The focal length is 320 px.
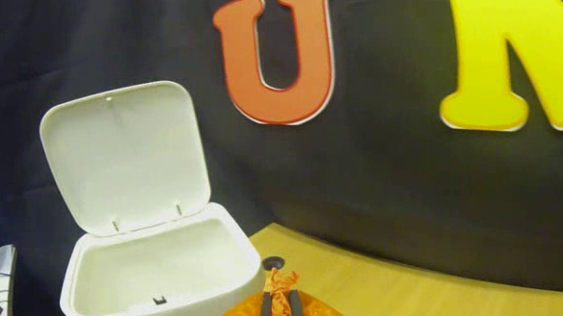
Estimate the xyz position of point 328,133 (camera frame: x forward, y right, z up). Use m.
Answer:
(0.510, 0.078, 0.047)

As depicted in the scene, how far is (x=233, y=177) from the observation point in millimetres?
745

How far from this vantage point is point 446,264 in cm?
47.1

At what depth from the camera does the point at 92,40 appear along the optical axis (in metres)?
0.731

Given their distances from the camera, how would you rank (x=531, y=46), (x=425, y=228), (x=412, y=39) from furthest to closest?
1. (x=425, y=228)
2. (x=412, y=39)
3. (x=531, y=46)

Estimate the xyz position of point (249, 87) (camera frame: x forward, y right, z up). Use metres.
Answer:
(0.606, -0.065, 0.162)

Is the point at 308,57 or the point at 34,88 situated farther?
the point at 34,88

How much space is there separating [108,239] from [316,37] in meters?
0.470

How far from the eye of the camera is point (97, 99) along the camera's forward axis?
12.32 inches

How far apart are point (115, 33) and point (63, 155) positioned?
2.176 ft

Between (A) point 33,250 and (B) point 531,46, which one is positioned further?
(A) point 33,250

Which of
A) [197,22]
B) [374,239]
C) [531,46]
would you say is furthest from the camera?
[197,22]

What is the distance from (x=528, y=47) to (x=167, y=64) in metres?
0.837

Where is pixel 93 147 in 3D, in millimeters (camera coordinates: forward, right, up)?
(328, -229, 14)

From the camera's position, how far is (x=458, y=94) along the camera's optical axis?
13.73 inches

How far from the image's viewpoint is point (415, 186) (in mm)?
439

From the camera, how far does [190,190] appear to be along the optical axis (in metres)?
0.404

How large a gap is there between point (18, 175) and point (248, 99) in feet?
2.816

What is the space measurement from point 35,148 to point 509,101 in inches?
46.10

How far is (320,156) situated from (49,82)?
0.818 m

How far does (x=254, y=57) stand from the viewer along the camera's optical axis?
575mm

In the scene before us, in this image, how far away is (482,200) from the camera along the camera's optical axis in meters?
0.371

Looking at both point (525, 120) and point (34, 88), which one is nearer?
point (525, 120)
